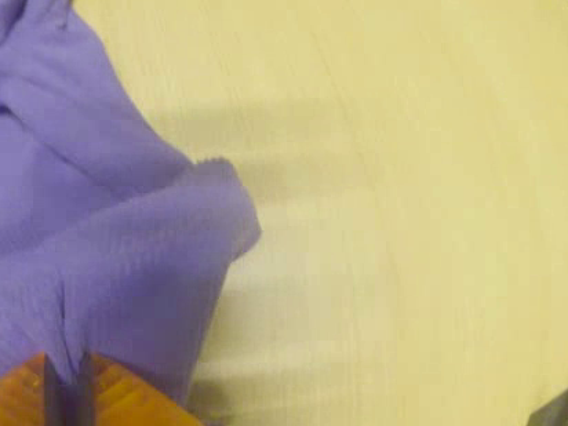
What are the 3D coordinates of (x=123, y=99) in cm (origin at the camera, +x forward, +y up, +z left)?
(20.8, 6.6, 8.0)

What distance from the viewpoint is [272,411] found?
19.6 cm

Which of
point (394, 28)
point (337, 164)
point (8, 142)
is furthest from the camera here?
point (394, 28)

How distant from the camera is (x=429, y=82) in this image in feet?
0.894

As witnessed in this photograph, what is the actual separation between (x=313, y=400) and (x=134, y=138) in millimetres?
170

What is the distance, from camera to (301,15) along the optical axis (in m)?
0.267

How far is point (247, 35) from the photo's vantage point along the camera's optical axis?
9.94 inches

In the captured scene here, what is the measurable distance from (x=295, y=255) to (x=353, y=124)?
0.293 ft

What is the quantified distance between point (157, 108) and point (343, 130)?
105 mm

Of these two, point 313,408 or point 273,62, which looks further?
point 273,62

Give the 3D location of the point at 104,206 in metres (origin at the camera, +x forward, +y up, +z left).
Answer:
(0.193, 0.003, 0.083)

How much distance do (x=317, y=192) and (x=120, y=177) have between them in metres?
0.100

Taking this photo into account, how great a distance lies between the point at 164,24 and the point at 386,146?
157 mm

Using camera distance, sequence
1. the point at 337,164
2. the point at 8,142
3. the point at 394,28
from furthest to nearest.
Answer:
1. the point at 394,28
2. the point at 337,164
3. the point at 8,142

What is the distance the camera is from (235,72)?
0.242 metres

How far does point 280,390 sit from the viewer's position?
20.0cm

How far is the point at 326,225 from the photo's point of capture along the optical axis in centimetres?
22.7

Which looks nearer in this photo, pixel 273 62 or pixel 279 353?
pixel 279 353

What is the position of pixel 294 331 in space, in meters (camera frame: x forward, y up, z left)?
(0.209, -0.063, -0.009)

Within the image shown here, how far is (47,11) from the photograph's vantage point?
210 millimetres

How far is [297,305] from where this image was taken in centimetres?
21.2

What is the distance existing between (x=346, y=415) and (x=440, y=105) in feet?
0.664

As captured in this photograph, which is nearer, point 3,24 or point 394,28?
point 3,24
